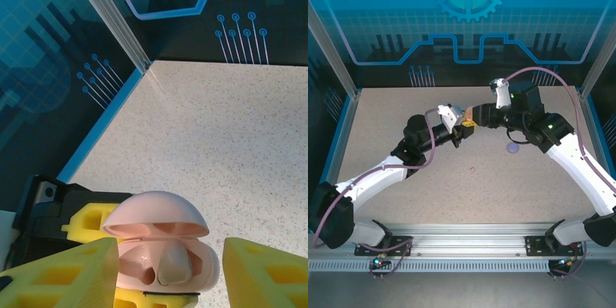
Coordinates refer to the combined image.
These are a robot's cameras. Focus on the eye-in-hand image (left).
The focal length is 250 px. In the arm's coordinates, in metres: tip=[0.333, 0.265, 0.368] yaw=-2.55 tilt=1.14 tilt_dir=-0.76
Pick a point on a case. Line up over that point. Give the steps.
Case: pixel (162, 247)
Where the gripper would land: (181, 256)
Gap right in the image ≈ -0.010 m
Gap up in the image ≈ 0.005 m
Image right, in the arm's axes = (cos(yaw), sin(yaw)) = (cos(-2.55), sin(-2.55)) = (-0.830, -0.558)
Image up, in the arm's axes = (-sin(yaw), cos(yaw)) = (0.558, -0.830)
Move = gap right · image right + gap up · image up = -0.010 · (-0.830, -0.558) + 0.005 · (0.558, -0.830) = (0.011, 0.001) m
Target = tip + move = (0.333, 0.265) + (0.011, 0.001) = (0.344, 0.266) m
Distance to move = √(0.011² + 0.001²) = 0.011 m
Lined up before moving (within 0.02 m)? 0.011 < 0.02, so yes
